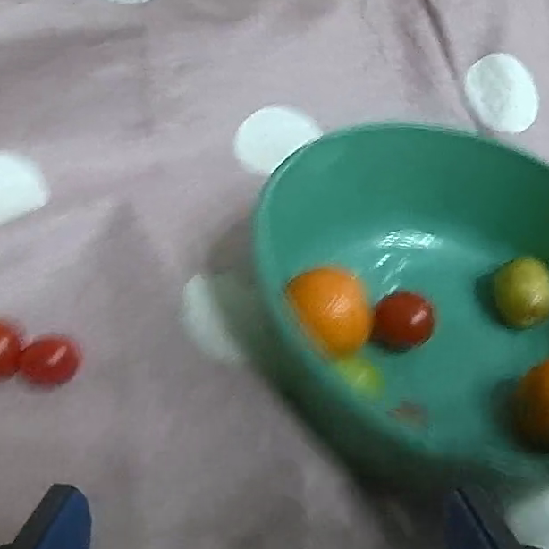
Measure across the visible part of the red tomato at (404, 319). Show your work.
Real size ~ 3.0 cm
Endpoints: (404, 291), (404, 350)
Size in the image = 350 - 291 = 59 px
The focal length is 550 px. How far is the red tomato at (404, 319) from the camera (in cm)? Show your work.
Distance from the camera = focal length * real size / size in the image = 550 * 3.0 / 59 = 28.0 cm
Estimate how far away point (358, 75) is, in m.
0.40
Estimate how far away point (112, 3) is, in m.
0.28
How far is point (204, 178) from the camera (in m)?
0.35
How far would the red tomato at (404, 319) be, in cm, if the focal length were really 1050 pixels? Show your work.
Distance from the camera = focal length * real size / size in the image = 1050 * 3.0 / 59 = 53.4 cm
